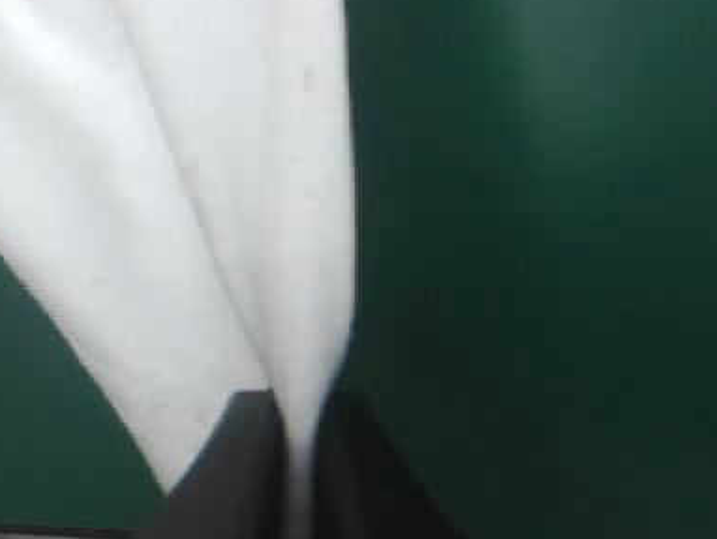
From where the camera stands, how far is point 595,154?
15.1 centimetres

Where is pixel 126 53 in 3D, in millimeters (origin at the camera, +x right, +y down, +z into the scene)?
(-41, -38, 160)

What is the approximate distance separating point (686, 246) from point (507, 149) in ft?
0.10

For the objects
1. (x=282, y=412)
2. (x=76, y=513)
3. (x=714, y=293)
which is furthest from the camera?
(x=76, y=513)

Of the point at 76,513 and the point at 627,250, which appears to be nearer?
the point at 627,250

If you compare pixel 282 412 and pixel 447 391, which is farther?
pixel 447 391

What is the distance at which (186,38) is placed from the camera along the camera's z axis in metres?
0.14

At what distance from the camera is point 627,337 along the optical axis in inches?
6.24

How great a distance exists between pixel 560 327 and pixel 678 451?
0.03 meters

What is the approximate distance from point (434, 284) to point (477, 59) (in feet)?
0.13

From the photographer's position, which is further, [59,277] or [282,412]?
[59,277]

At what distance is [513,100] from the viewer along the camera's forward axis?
0.15 m

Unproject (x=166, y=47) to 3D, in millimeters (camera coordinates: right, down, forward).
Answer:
(-31, -36, 145)

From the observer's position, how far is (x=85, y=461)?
20.6 cm

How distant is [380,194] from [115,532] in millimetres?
103

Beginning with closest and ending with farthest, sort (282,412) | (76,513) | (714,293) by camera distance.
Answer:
(282,412)
(714,293)
(76,513)

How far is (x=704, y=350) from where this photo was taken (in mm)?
155

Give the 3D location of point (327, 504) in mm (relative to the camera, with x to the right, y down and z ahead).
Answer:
(-3, 25, 100)

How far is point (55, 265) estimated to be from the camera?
169 mm

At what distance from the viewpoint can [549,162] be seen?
154mm

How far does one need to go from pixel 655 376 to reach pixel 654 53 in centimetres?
5.3

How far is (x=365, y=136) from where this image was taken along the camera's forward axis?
162 mm

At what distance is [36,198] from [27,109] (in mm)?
16
